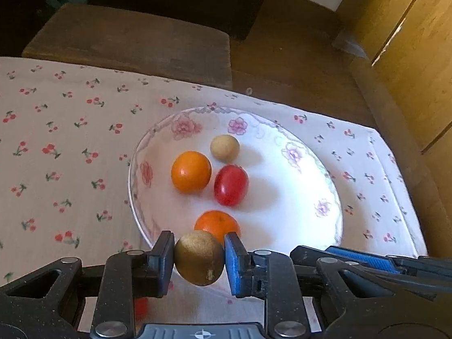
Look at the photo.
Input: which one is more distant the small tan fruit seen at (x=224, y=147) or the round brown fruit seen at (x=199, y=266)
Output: The small tan fruit
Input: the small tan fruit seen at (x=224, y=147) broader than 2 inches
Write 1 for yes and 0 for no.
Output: 0
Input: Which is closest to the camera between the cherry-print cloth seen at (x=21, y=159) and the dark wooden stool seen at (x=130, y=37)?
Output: The cherry-print cloth
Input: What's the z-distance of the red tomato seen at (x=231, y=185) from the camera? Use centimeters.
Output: Approximately 24.5 centimeters
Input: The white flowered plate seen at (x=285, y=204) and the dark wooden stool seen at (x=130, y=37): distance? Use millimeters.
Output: Approximately 293 millimeters
